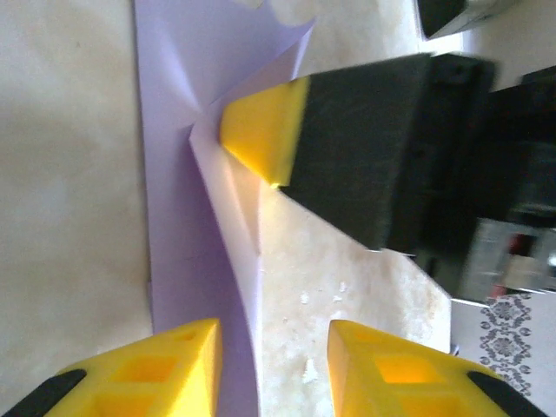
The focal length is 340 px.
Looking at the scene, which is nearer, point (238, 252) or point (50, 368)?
point (50, 368)

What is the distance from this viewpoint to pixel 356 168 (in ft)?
0.326

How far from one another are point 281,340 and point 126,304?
87 mm

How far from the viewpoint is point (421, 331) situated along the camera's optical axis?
39.3cm

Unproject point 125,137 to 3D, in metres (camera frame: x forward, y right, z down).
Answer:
(0.099, -0.043, -0.022)

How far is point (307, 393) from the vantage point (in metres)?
0.186

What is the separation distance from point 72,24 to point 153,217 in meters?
0.056

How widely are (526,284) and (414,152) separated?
0.047 meters

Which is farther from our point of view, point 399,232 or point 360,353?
point 399,232

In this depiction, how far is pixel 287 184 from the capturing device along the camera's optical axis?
10.4 cm

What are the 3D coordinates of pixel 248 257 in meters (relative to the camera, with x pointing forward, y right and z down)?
(0.145, -0.010, 0.019)

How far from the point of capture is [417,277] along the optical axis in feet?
1.224

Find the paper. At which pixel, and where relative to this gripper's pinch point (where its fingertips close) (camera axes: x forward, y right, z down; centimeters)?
(174,174), offset (2.0, -3.3, -4.7)

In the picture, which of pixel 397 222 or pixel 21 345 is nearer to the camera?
pixel 21 345

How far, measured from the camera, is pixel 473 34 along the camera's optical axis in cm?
13.8

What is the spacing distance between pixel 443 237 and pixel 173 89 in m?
0.098

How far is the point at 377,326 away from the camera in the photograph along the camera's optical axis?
273 mm

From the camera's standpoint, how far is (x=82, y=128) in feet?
0.295
